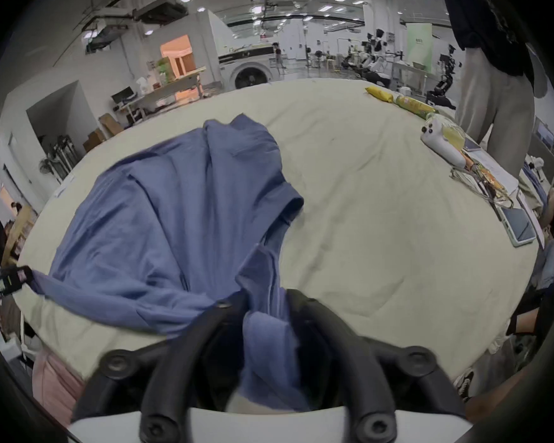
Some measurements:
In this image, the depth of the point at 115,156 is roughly 0.469 m.
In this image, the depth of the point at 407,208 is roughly 0.180 m.
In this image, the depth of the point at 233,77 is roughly 1.433 m.
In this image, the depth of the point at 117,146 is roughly 0.558 m.
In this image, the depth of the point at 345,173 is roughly 0.229 m.
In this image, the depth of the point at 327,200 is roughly 0.202 m.
